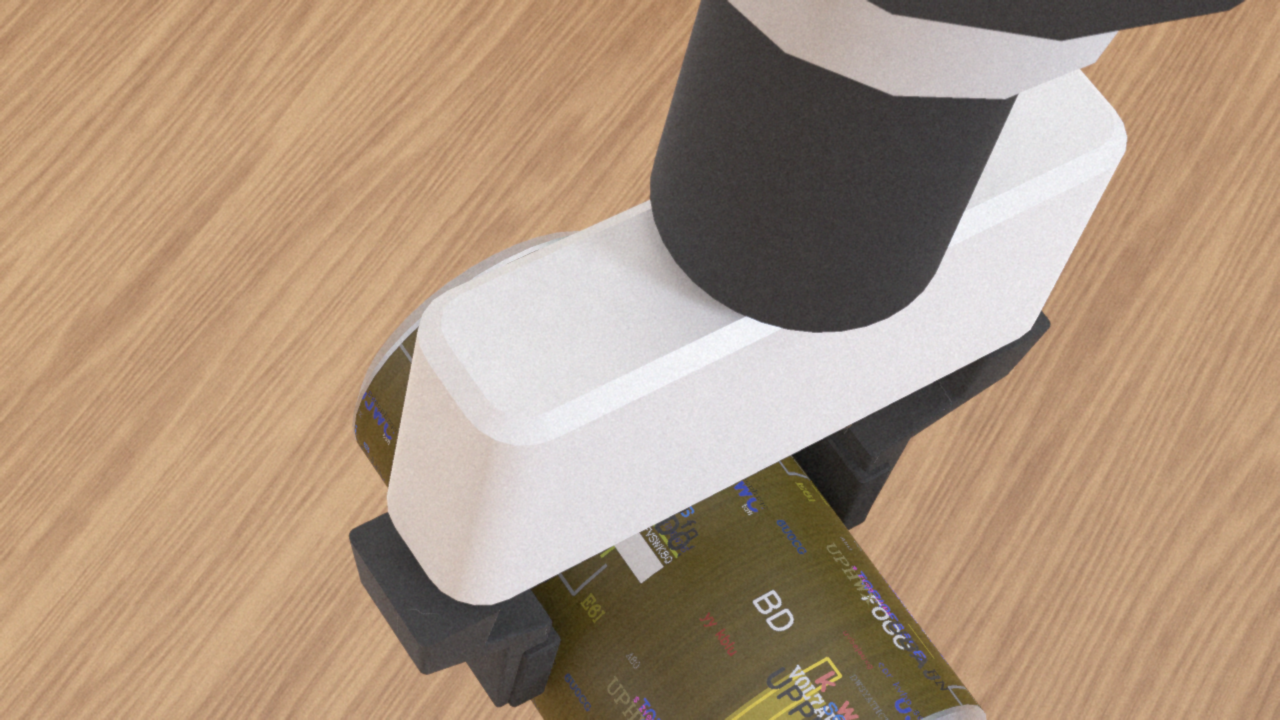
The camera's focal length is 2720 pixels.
What is the distance between the camera and pixel (x=751, y=260)? Round it. Approximately 39 centimeters.
dist pixel (x=814, y=665) to pixel (x=920, y=615)? Round it. Approximately 104 centimeters.
If I'm looking through this camera, how far away is pixel (x=814, y=665)? Round it. Approximately 47 centimeters.
